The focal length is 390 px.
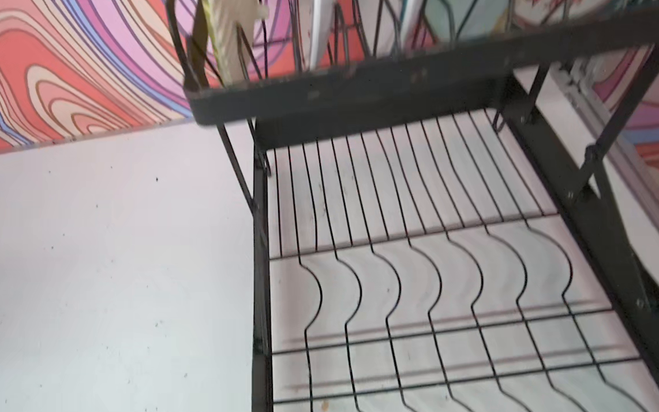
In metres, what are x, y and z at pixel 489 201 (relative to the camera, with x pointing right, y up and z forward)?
(0.150, 0.003, 0.396)

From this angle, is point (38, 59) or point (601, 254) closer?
point (601, 254)

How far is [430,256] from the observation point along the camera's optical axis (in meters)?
0.367

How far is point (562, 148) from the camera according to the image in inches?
14.76

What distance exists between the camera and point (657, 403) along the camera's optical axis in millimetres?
287

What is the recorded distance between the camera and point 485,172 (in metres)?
0.419

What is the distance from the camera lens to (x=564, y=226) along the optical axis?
1.223 ft

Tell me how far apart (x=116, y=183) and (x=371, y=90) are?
0.450 meters

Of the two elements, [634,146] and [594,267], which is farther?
[634,146]

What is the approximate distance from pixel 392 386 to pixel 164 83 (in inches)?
19.50

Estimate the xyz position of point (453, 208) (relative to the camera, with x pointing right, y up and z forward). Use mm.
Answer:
(117, -3, 394)

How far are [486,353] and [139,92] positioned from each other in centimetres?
55.2

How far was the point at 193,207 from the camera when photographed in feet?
1.536

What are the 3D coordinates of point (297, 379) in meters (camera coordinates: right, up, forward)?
(-0.030, -0.142, 0.333)

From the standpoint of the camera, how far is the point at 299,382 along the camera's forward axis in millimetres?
332

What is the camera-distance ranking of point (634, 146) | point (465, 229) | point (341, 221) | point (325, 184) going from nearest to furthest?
point (465, 229) → point (341, 221) → point (325, 184) → point (634, 146)

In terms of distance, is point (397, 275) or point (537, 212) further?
point (537, 212)

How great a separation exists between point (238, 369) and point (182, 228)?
18.2 centimetres

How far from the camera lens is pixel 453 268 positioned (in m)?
0.358

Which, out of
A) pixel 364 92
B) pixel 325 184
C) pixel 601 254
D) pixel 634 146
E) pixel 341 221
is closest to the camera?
pixel 364 92

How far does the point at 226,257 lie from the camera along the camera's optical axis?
41.9 centimetres

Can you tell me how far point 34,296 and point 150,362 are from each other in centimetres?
18.3

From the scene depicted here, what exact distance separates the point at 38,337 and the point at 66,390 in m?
0.076
